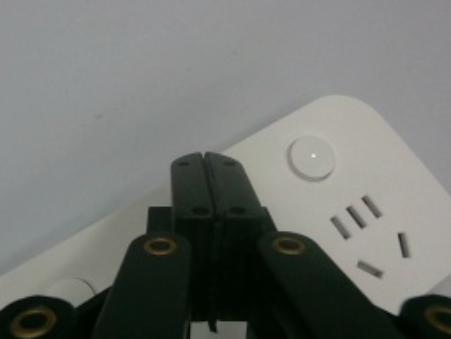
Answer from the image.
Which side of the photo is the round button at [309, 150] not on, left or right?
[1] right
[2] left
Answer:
2
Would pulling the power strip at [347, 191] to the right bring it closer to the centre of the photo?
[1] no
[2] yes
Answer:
1
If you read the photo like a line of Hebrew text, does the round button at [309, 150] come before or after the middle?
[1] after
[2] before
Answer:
2
